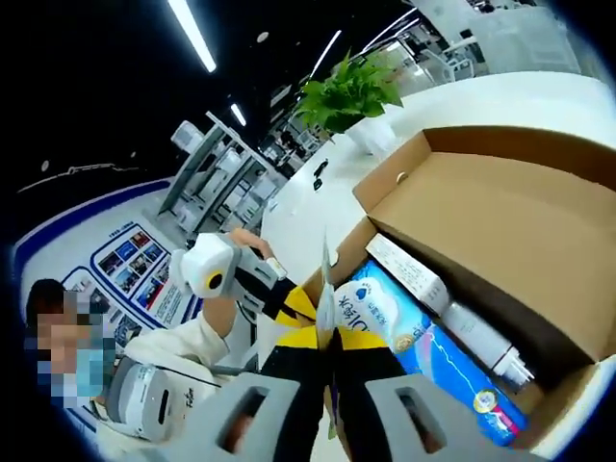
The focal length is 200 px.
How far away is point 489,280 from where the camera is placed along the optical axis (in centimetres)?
9.7

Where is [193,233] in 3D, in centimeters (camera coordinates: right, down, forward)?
(-163.3, -1.7, 215.5)

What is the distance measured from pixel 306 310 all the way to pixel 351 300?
0.06m

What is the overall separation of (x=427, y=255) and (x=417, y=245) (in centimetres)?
1.4

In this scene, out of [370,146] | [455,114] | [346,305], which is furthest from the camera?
[370,146]

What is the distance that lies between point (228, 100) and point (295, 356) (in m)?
4.45

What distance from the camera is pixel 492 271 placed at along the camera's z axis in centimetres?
9.9

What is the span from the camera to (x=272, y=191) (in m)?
2.33

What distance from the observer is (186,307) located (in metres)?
1.54

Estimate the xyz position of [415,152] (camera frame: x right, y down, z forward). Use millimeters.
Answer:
(130, -118, 253)

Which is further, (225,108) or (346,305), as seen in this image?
(225,108)

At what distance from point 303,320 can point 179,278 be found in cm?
16.5

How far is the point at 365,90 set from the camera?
0.47m

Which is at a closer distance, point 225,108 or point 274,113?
point 225,108

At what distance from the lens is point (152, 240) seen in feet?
5.47

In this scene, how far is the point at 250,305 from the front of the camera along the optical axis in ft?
0.82

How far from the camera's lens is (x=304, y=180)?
1208 mm
